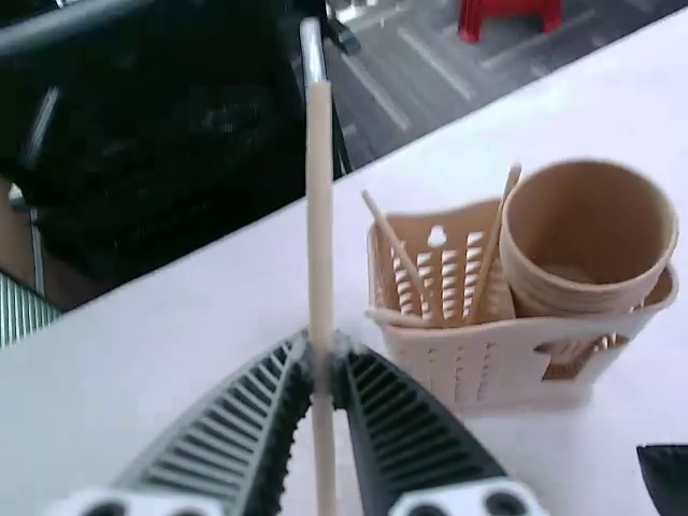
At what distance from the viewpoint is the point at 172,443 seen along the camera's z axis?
94mm

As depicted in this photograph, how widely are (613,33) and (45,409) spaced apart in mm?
1781

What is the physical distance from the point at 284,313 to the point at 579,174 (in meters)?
0.256

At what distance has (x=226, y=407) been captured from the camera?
0.105 m

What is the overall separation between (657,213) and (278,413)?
204 millimetres

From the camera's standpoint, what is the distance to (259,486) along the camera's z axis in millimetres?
88

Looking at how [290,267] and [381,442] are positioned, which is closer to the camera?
[381,442]

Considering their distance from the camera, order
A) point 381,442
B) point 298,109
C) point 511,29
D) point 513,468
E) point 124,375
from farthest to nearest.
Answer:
point 511,29, point 298,109, point 124,375, point 513,468, point 381,442

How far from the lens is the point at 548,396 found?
339 mm

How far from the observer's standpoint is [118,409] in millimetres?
394

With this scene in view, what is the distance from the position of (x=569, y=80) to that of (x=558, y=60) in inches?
47.28

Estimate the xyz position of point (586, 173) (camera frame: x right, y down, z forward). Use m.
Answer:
(0.123, -0.038, 0.238)

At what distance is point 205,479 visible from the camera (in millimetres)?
87

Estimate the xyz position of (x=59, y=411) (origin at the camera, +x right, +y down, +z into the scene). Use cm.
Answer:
(-22.4, 12.9, 40.1)

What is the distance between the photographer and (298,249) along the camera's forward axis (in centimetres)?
44.5

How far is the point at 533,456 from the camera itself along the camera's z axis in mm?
330

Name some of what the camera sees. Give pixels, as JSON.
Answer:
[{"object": "basket", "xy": [483, 356]}]

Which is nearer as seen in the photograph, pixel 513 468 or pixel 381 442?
pixel 381 442
